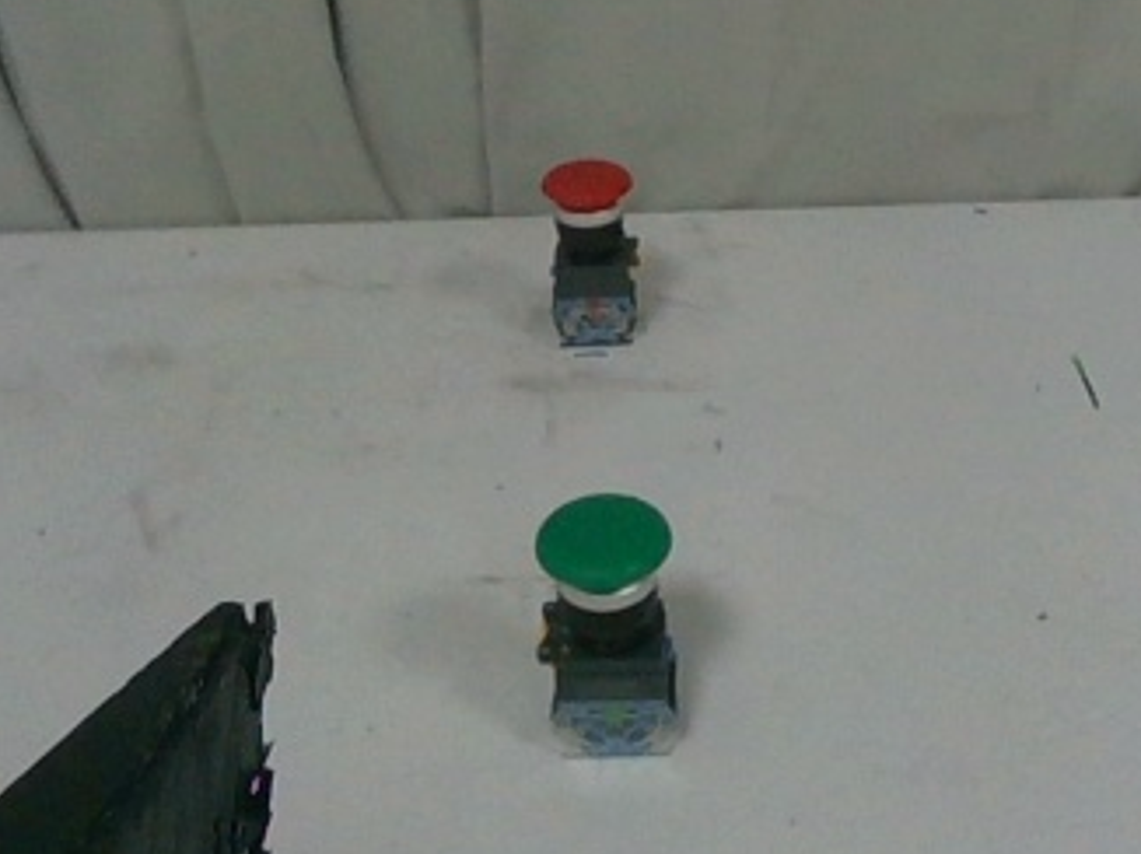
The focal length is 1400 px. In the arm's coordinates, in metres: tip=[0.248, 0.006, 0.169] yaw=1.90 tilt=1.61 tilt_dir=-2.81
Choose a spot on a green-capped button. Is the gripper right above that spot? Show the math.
Green-capped button: at (603, 544)
Spot straight below the gripper: below the image
Offset right in the image ≈ -0.031 m
Offset up in the image ≈ 0.232 m
Image right, in the arm's axes = (cos(yaw), sin(yaw)) = (cos(1.90), sin(1.90)) = (-0.323, 0.946)
Image up, in the arm's axes = (-sin(yaw), cos(yaw)) = (-0.946, -0.323)
Move = offset right × image right + offset up × image up = -0.031 × (-0.323, 0.946) + 0.232 × (-0.946, -0.323) = (-0.209, -0.104) m
Goal = tip + move = (0.248, 0.006) + (-0.209, -0.104) = (0.039, -0.098) m
Length of the move = √((-0.209)² + (-0.104)²) = 0.233 m
Lined up (within 0.02 m)? 0.233 ≥ 0.02, so no
